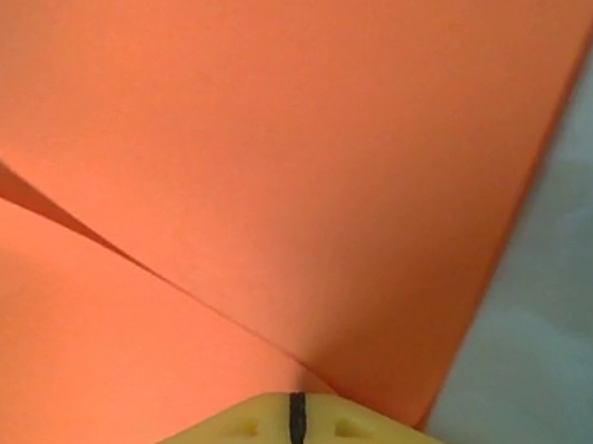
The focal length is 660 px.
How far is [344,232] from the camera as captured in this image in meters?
0.089

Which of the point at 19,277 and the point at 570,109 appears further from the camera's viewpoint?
the point at 19,277

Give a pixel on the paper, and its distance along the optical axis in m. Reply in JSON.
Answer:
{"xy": [297, 24], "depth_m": 0.088}

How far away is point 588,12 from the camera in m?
0.070

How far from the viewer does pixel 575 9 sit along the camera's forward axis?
2.79 inches

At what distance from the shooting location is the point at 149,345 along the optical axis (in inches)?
4.34

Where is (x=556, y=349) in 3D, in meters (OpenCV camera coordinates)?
(0.031, 0.015, 0.078)

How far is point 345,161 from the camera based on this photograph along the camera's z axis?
3.45 inches

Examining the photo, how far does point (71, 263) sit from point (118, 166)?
0.070ft

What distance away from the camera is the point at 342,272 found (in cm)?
9.1

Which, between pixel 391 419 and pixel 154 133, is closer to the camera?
pixel 391 419

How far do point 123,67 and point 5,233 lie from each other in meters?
0.043

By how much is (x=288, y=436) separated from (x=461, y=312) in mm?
26

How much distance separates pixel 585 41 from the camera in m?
0.071

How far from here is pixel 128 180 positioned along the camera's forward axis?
10.7 centimetres

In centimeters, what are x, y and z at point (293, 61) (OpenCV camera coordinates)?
(0.0, -2.2, 8.9)

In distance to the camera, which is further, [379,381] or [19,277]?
[19,277]
